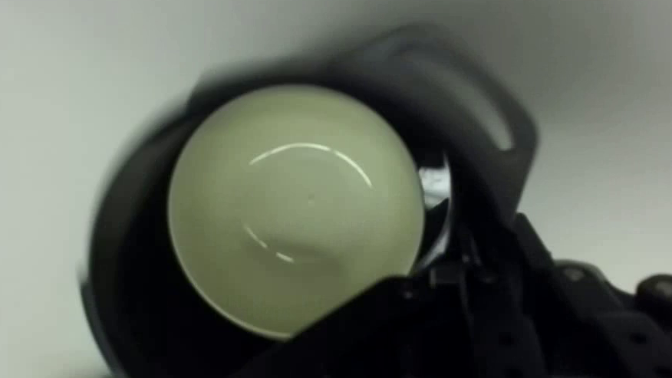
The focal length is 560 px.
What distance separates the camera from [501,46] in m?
0.195

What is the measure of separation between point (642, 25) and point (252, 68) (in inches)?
5.64

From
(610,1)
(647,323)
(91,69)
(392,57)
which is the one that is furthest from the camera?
(91,69)

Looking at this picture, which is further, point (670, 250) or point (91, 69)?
point (91, 69)

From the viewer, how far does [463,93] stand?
204mm

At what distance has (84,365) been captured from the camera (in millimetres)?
294

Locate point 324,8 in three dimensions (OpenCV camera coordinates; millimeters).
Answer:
(-4, -67, 211)

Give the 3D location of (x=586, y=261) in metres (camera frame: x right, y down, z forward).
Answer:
(0.095, 0.027, 0.206)

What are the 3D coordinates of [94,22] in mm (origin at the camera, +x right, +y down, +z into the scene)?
(-98, -68, 241)

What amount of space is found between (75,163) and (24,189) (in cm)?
3.2

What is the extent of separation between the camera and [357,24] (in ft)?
0.685

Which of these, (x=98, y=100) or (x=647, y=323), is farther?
(x=98, y=100)

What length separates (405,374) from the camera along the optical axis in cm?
12.3

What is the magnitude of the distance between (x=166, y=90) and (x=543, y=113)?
0.151 m

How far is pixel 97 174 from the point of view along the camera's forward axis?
10.25 inches

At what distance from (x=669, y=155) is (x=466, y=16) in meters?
0.087

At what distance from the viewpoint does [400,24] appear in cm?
20.4

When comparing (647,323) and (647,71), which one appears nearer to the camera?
(647,323)

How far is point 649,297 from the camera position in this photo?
112 mm

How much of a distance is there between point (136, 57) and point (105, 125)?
0.034m

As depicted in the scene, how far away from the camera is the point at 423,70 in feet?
0.675

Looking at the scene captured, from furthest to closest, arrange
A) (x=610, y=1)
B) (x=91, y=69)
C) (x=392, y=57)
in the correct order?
1. (x=91, y=69)
2. (x=392, y=57)
3. (x=610, y=1)

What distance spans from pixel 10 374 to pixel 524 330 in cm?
30.0
